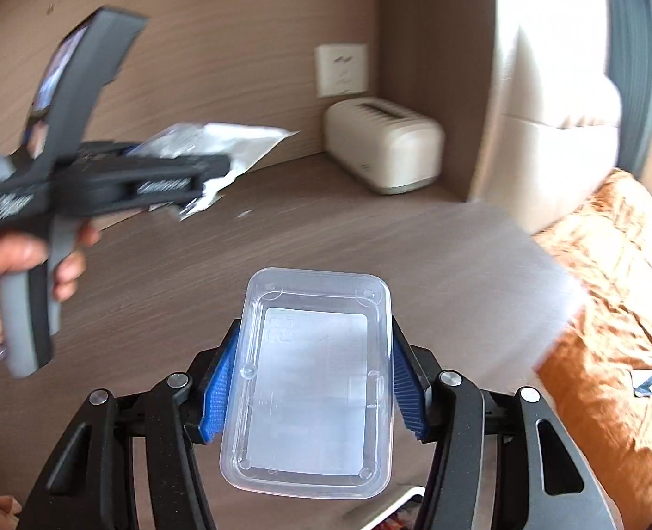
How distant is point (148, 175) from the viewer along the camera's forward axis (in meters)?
0.107

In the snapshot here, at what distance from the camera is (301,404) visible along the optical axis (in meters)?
0.094

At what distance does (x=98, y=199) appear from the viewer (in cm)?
8.8

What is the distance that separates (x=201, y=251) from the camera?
299 millimetres

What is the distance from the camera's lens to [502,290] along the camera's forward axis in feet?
0.806

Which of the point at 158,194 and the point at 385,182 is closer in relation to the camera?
the point at 158,194

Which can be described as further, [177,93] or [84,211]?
[177,93]

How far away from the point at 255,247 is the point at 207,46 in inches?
10.71

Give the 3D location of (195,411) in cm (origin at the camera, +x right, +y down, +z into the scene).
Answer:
(-3.6, 4.1, 6.5)

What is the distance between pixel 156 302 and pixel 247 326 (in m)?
0.200

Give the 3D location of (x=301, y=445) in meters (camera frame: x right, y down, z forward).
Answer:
(-0.008, 0.064, 0.085)

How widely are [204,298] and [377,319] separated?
0.657 feet

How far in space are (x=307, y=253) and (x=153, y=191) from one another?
0.620 feet

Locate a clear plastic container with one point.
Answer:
(315,378)

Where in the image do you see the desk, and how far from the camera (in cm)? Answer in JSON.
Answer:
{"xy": [315, 230], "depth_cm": 31.6}

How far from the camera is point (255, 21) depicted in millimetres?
260

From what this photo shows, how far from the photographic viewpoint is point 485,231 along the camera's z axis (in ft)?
1.007

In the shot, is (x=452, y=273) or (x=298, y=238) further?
(x=298, y=238)

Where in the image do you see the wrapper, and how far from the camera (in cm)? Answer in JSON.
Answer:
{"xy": [223, 146], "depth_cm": 18.0}

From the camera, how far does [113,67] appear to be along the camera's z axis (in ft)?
0.243
